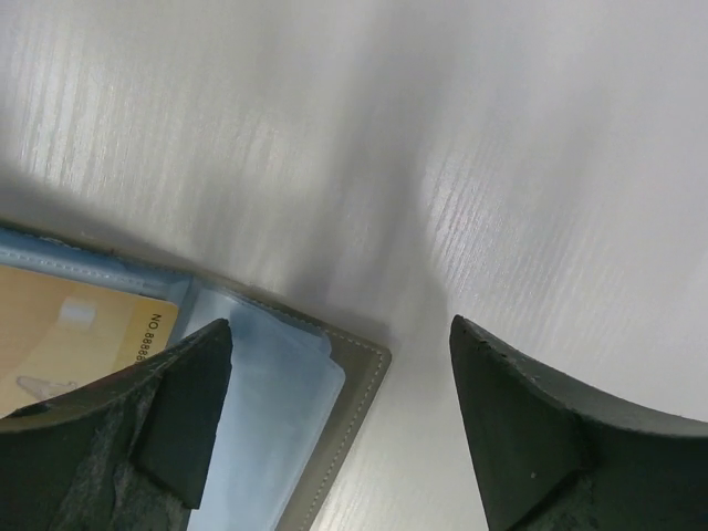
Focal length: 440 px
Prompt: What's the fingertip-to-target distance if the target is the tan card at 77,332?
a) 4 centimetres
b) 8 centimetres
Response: b

